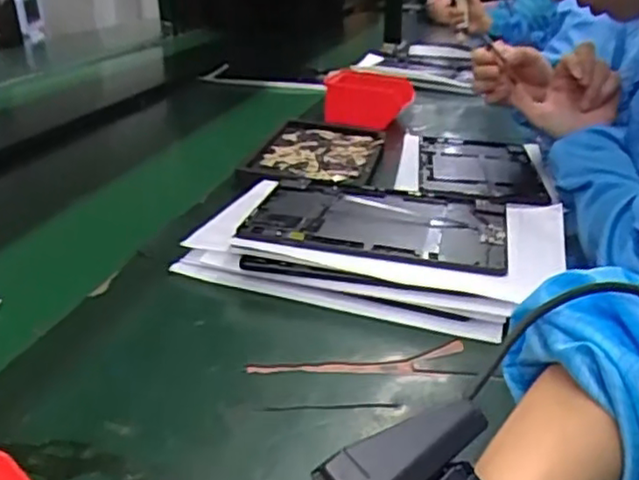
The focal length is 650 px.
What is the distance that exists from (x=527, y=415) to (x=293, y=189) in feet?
1.370

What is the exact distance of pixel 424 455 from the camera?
254mm

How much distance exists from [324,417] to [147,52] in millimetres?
1605

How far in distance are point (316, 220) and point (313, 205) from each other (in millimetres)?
30

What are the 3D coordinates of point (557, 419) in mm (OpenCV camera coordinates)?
(111, 84, 305)

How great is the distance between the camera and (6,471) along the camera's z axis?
0.288 metres

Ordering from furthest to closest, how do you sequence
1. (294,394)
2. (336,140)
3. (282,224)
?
(336,140) → (282,224) → (294,394)

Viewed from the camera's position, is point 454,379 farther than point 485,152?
No

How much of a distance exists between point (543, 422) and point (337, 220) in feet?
1.082

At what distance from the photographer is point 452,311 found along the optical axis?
1.725ft

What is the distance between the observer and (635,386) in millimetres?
291

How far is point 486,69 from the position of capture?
2.666 feet

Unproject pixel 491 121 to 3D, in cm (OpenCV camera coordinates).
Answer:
(29.9, -20.7, 113.9)

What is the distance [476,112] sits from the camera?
3.915ft

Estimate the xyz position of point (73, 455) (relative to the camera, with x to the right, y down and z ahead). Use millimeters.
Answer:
(-141, 123, 374)

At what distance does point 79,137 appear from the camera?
1039mm

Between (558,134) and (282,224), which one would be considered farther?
(558,134)

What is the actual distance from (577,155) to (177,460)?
578mm

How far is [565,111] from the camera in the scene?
799 millimetres

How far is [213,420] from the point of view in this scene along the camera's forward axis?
0.408 meters

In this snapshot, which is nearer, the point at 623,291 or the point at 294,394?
the point at 623,291

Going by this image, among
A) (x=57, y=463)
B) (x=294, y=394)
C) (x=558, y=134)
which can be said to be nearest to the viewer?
(x=57, y=463)

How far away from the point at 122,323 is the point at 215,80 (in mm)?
904
